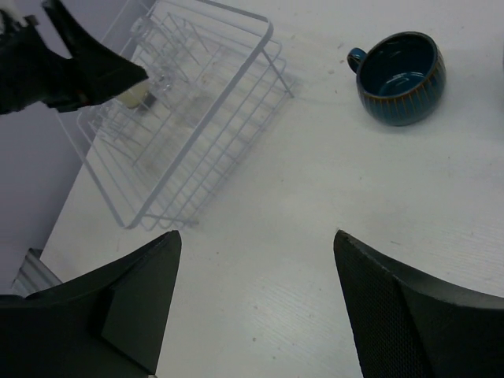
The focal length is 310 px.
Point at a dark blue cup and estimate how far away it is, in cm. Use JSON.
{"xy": [402, 75], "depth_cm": 35.2}
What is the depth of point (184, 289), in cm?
44.2
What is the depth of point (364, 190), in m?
0.348
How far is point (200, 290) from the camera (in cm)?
42.6
